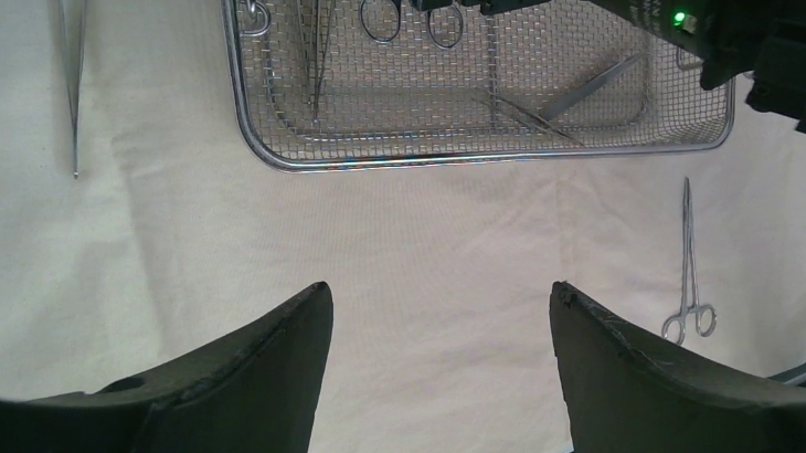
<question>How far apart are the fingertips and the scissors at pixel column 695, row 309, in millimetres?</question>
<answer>403 millimetres</answer>
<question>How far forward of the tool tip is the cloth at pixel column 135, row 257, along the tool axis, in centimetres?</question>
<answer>7.6 centimetres</answer>
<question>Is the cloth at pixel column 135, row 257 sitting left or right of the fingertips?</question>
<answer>left</answer>
